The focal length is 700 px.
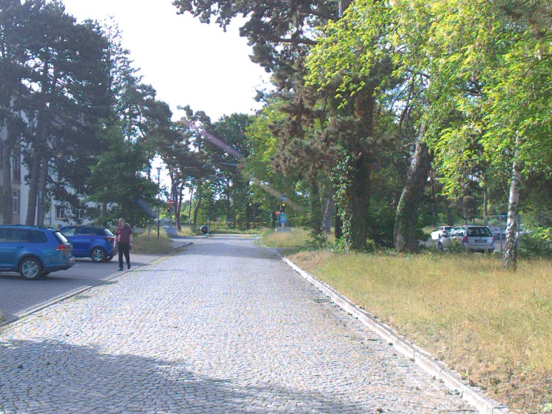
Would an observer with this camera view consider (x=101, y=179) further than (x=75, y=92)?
No

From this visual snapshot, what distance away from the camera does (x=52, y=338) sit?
966 centimetres

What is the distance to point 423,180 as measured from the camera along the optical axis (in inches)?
1120

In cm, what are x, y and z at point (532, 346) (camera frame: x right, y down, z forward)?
(266, 138, 745)

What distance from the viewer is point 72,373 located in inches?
284

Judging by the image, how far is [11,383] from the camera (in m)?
6.78

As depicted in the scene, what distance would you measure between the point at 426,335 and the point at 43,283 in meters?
12.8

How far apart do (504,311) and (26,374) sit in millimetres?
6440

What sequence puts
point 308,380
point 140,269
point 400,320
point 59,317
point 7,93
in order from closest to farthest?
1. point 308,380
2. point 400,320
3. point 59,317
4. point 140,269
5. point 7,93

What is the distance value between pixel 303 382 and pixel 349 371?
89 centimetres

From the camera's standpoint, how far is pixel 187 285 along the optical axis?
18411 mm

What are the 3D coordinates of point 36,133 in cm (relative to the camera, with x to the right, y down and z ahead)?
(-1926, -560, 5582)

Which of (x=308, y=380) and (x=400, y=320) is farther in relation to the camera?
(x=400, y=320)

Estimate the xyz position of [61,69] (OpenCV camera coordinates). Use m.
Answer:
(-14.48, -8.86, 47.03)

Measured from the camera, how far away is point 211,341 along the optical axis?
937 centimetres

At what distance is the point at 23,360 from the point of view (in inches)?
313

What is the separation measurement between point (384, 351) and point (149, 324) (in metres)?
3.79

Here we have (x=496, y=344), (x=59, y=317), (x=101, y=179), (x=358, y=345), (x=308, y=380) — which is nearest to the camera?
(x=308, y=380)

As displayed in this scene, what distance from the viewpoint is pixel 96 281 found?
801 inches

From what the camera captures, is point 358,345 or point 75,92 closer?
point 358,345

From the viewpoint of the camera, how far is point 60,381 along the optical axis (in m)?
6.88

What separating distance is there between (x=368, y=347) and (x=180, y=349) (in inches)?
102

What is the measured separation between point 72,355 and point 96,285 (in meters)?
11.2
